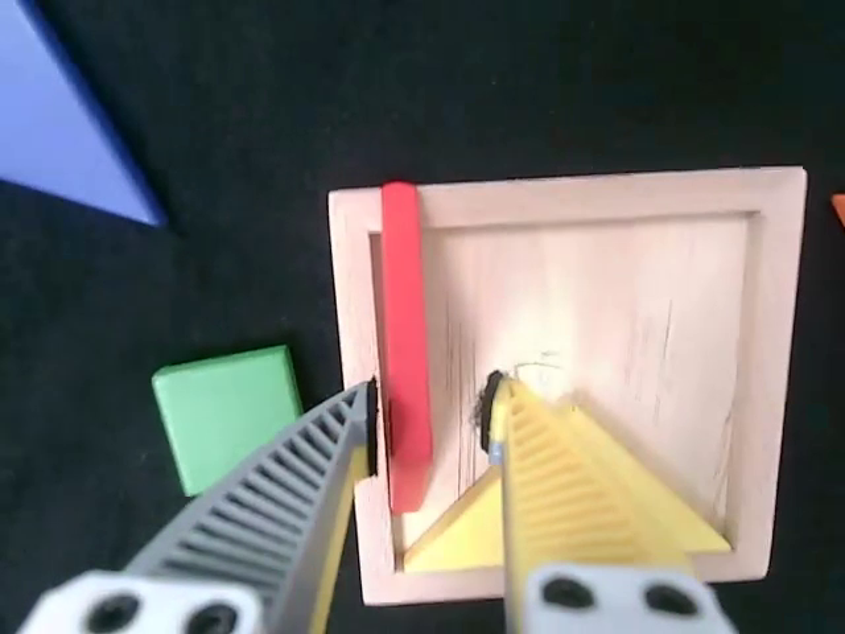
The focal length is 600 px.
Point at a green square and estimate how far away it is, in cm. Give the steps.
Position in the image: (226, 414)
Edges: (167, 435), (299, 397)
Size in pixels = √((299 − 167)² + (435 − 397)²) = 137 px
Real size ≈ 3.5 cm
Distance = focal length × real size / size in pixels = 600 × 3.5 / 137 = 15.3 cm
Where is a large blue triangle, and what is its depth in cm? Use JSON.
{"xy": [66, 131], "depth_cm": 14.0}
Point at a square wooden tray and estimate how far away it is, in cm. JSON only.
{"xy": [782, 385], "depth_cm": 16.5}
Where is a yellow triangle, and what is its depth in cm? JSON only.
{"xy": [634, 509], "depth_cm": 9.0}
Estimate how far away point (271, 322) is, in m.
0.157
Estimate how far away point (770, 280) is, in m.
0.156
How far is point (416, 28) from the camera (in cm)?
14.4
